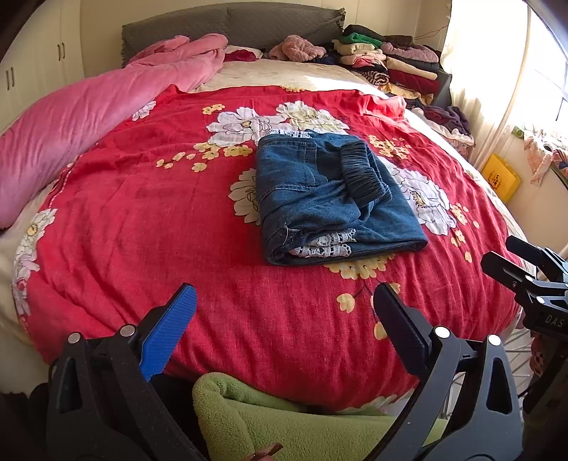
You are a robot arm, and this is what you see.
1. Find a bed. Give the pixel, then the depth in meters.
(107, 220), 0.21 meters
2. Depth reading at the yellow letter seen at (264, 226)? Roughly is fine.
I'd need a view that shows the yellow letter, and this one doesn't.
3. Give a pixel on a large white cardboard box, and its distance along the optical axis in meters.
I can't see the large white cardboard box here.
4. Give the pixel coordinates of the denim pants.
(329, 198)
